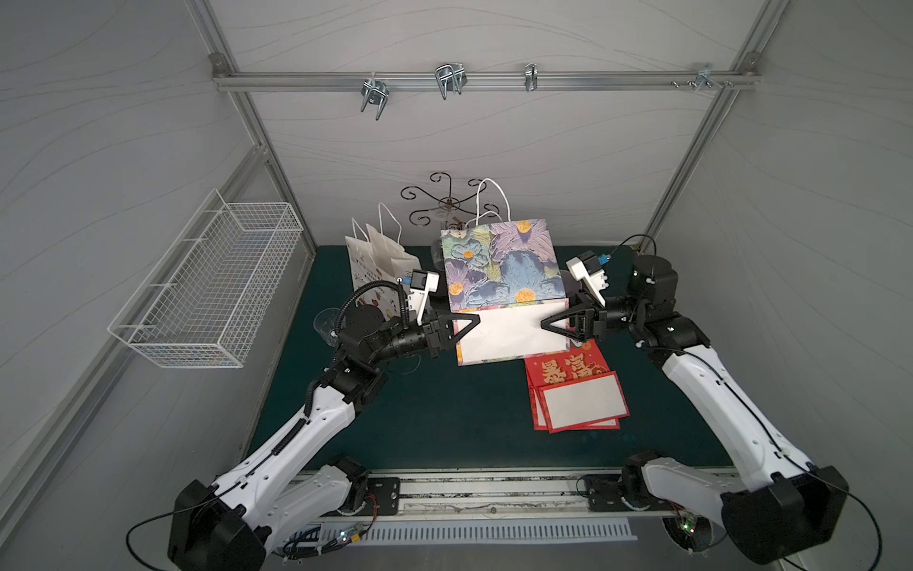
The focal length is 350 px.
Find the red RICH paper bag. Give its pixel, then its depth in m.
(537, 400), 0.873 m
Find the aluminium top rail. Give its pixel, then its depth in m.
(474, 80), 0.802 m
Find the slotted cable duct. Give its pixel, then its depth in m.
(332, 532), 0.712 m
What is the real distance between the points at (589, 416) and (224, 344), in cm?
79.2
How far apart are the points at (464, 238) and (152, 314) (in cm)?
55.1
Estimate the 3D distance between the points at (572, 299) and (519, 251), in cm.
13.2
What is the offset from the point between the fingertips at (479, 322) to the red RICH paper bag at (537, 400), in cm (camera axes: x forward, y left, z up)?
24.6, -15.5, -22.6
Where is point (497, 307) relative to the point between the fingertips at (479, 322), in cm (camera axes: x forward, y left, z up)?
-0.3, -3.1, 2.8
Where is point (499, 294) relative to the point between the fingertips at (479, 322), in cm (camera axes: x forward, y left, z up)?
-0.2, -3.5, 5.0
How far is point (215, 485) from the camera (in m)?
0.413
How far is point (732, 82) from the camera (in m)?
0.798
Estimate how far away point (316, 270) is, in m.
1.198
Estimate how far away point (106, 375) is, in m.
0.515
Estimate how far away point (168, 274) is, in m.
0.637
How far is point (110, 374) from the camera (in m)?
0.521
